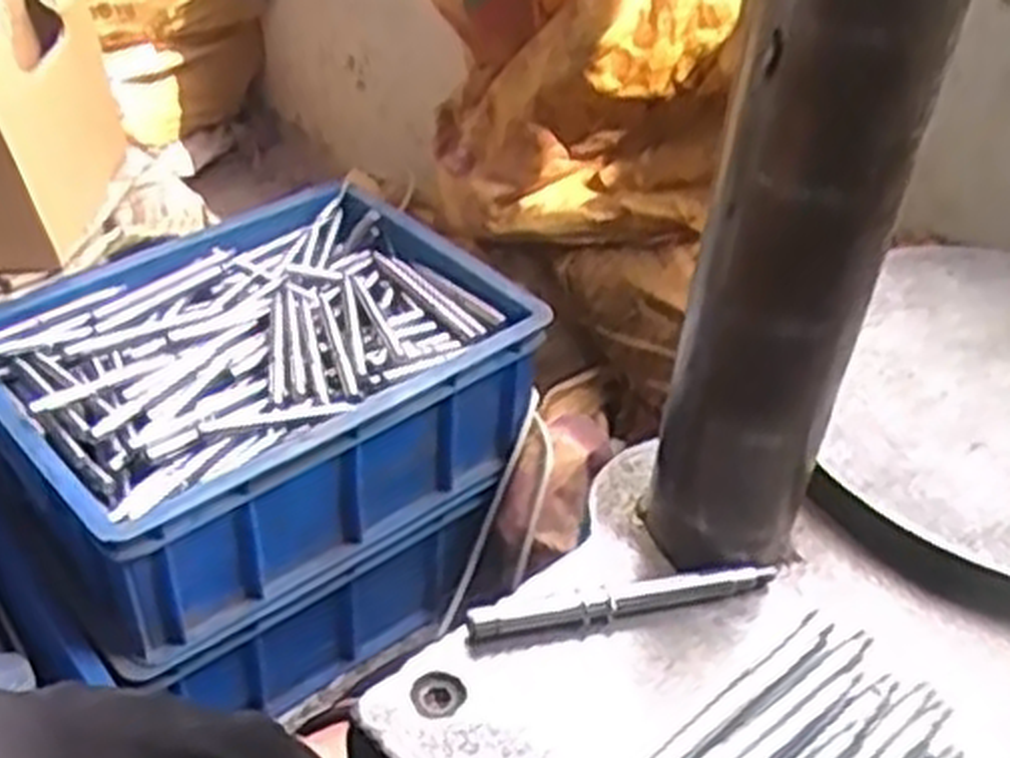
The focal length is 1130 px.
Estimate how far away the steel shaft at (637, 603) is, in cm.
47.6
